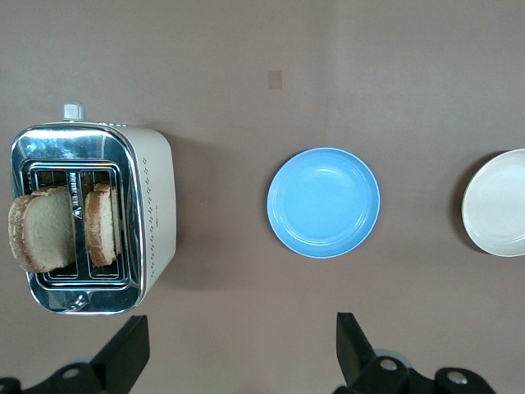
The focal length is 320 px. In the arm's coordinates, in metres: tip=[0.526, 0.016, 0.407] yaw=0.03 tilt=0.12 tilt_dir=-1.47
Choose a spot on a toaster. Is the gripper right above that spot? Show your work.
Toaster: pixel (75, 153)
Where the gripper would land: (257, 187)
Offset right in the image ≈ -0.210 m
Offset up in the image ≈ 0.076 m
Image right, in the arm's axes = (cos(yaw), sin(yaw)) = (cos(0.03), sin(0.03)) = (1.000, 0.030)
Image up, in the arm's axes = (-sin(yaw), cos(yaw)) = (-0.030, 1.000)
Move = offset right × image right + offset up × image up = -0.210 × (1.000, 0.030) + 0.076 × (-0.030, 1.000) = (-0.212, 0.070) m
New position = tip + move = (0.526, 0.016) + (-0.212, 0.070) = (0.314, 0.086) m
Length of the move = √((-0.212)² + 0.070²) = 0.223 m
Lined up (within 0.02 m)? 0.223 ≥ 0.02, so no
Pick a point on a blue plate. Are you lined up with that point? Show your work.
Blue plate: pixel (323, 196)
Where the gripper would land: (257, 187)
Offset right in the image ≈ 0.118 m
Offset up in the image ≈ -0.020 m
Image right, in the arm's axes = (cos(yaw), sin(yaw)) = (cos(0.03), sin(0.03)) = (1.000, 0.030)
Image up, in the arm's axes = (-sin(yaw), cos(yaw)) = (-0.030, 1.000)
Move = offset right × image right + offset up × image up = 0.118 × (1.000, 0.030) + (-0.020) × (-0.030, 1.000) = (0.119, -0.016) m
New position = tip + move = (0.526, 0.016) + (0.119, -0.016) = (0.645, 0.000) m
Length of the move = √(0.119² + (-0.016)²) = 0.120 m
Lined up (within 0.02 m)? 0.120 ≥ 0.02, so no
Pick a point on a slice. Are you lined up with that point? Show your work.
Slice: pixel (41, 219)
Where the gripper would land: (257, 187)
Offset right in the image ≈ -0.249 m
Offset up in the image ≈ 0.002 m
Image right, in the arm's axes = (cos(yaw), sin(yaw)) = (cos(0.03), sin(0.03)) = (1.000, 0.030)
Image up, in the arm's axes = (-sin(yaw), cos(yaw)) = (-0.030, 1.000)
Move = offset right × image right + offset up × image up = -0.249 × (1.000, 0.030) + 0.002 × (-0.030, 1.000) = (-0.249, -0.005) m
New position = tip + move = (0.526, 0.016) + (-0.249, -0.005) = (0.277, 0.011) m
Length of the move = √((-0.249)² + (-0.005)²) = 0.249 m
Lined up (within 0.02 m)? 0.249 ≥ 0.02, so no
